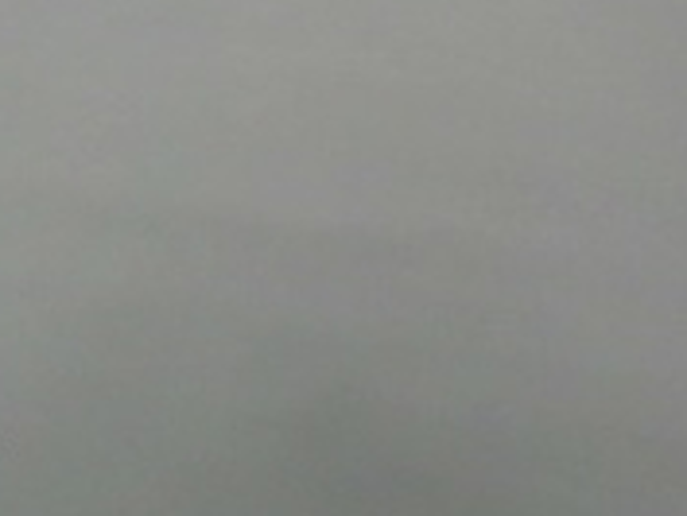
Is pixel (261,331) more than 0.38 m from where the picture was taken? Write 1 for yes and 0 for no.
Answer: 0
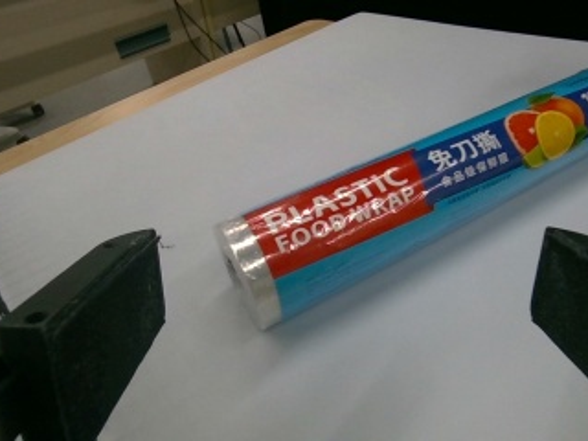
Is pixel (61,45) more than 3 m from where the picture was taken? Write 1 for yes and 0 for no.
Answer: 0
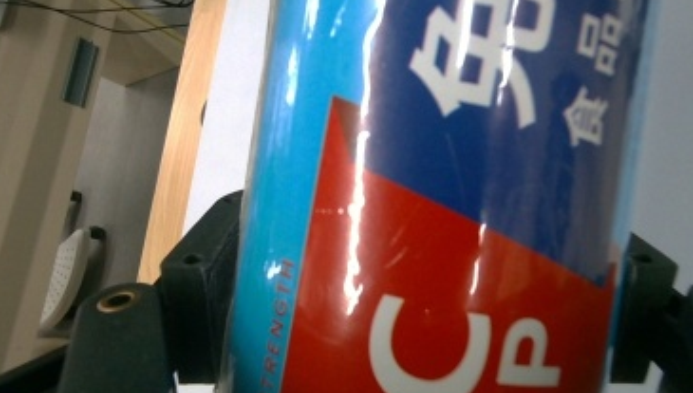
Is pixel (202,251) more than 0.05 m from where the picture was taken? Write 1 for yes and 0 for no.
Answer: 1
